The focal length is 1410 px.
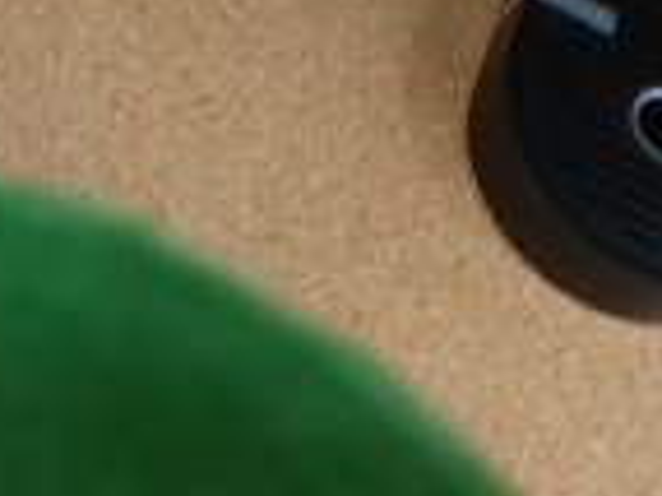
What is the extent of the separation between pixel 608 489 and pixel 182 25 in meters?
0.197

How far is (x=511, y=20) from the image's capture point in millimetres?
475

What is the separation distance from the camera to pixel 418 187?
46.2 centimetres

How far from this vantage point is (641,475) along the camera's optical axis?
45.0 centimetres

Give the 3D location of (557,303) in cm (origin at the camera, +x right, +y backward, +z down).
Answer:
(7.3, -46.4, 1.8)

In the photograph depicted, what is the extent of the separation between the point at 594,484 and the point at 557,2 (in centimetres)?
15.7

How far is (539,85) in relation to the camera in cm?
45.9

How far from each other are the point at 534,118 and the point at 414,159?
41 mm

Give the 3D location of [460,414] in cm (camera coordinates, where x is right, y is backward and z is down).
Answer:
(3.9, -43.6, 5.1)

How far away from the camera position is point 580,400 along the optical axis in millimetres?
453

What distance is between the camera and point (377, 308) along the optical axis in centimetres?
44.0

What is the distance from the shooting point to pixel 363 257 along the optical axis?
1.461ft

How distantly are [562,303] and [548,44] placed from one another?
3.34 inches

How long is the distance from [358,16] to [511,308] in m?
0.112

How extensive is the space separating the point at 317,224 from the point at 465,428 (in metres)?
0.077

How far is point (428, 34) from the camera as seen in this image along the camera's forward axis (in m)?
0.488

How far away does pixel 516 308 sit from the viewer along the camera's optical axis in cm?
45.8

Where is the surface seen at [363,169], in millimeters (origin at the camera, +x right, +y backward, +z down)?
(11, -458, -25)
